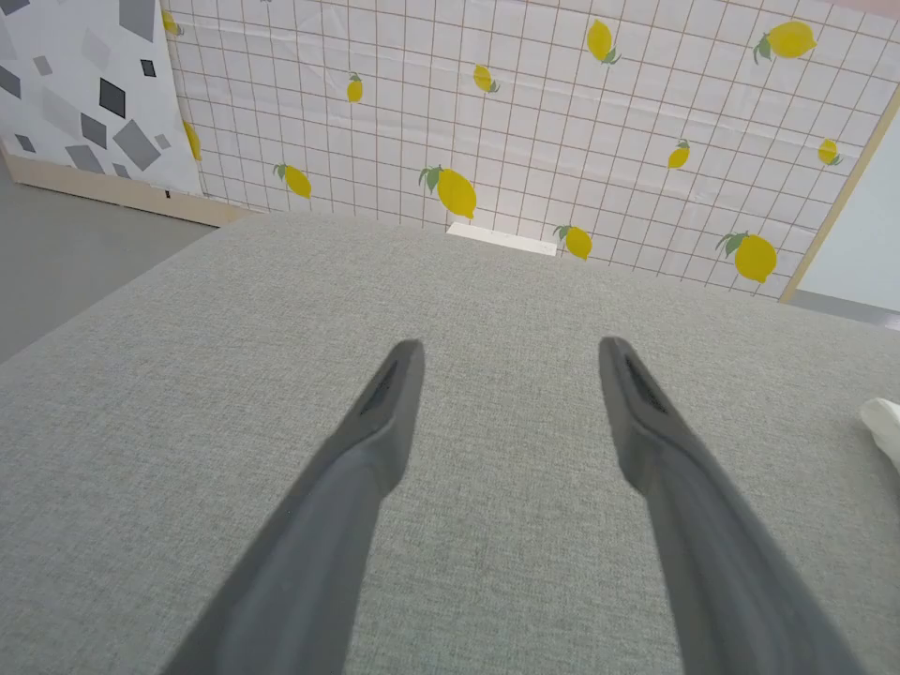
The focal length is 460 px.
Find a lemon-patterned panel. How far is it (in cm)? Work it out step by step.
Pixel: (551, 111)
Edges: (202, 149), (863, 149)
Apparent size = 863 - 202 = 661 px
Real size ≈ 126.8 cm
Distance = focal length * real size / apparent size = 460 * 126.8 / 661 = 88.2 cm
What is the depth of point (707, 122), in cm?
77.7
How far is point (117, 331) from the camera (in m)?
0.28
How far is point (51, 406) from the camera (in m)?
0.22
